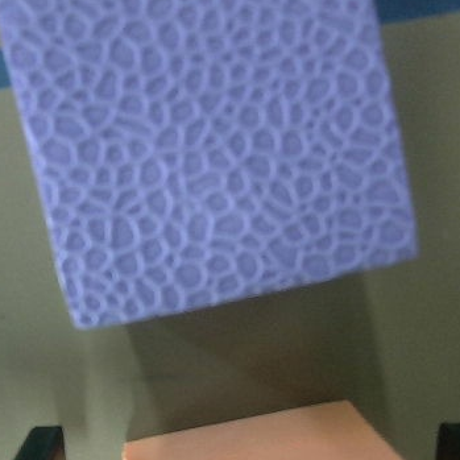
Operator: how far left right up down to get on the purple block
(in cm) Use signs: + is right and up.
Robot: [-1.0, +7.8]
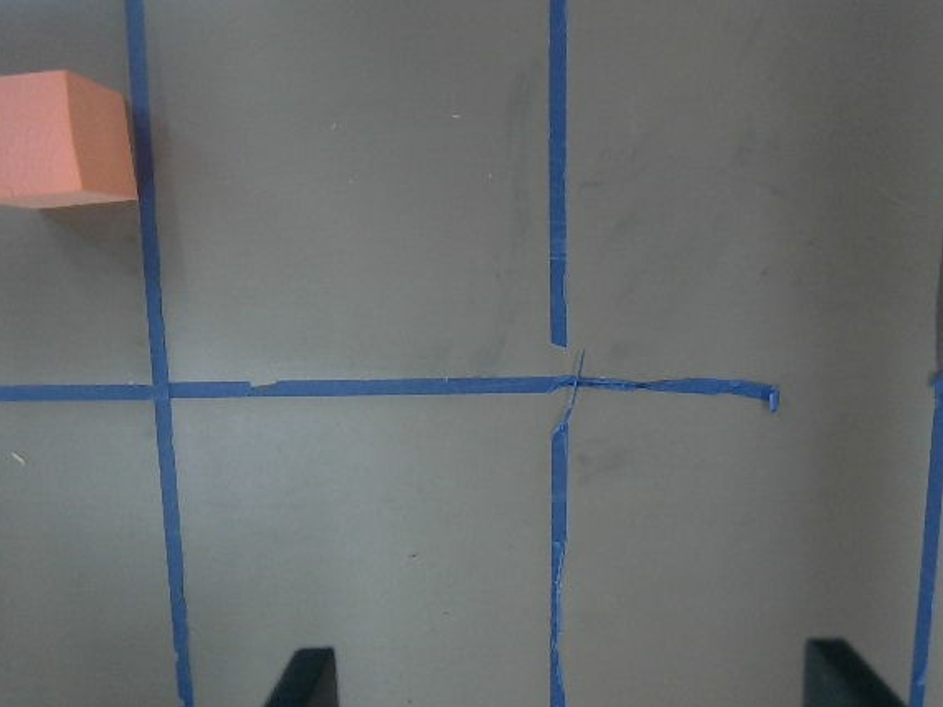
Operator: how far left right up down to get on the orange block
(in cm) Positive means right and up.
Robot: [-24.7, +16.4]
